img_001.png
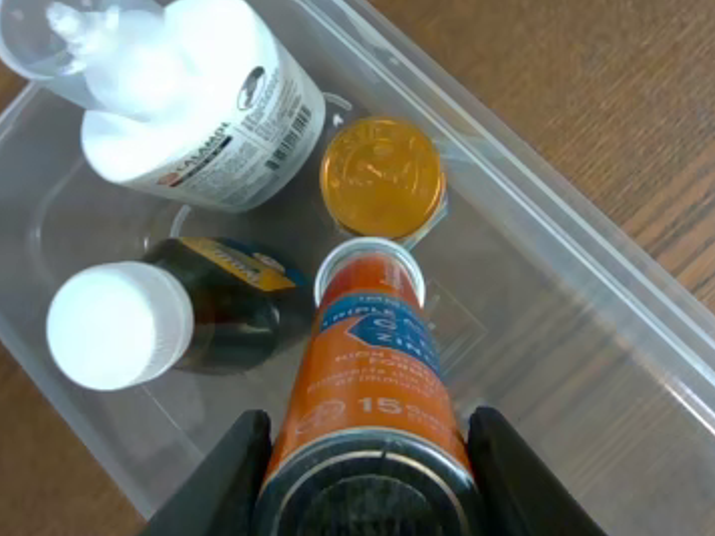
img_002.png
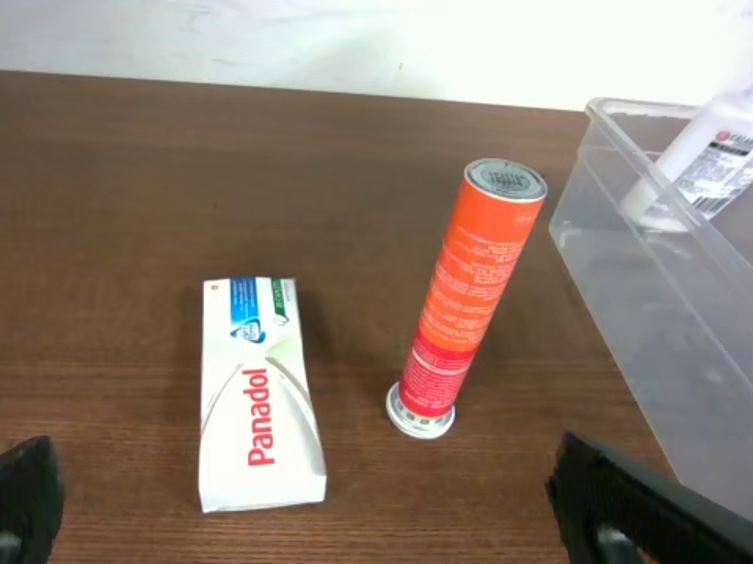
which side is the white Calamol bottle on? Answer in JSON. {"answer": "right"}
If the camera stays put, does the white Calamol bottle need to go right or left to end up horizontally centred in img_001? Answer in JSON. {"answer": "right"}
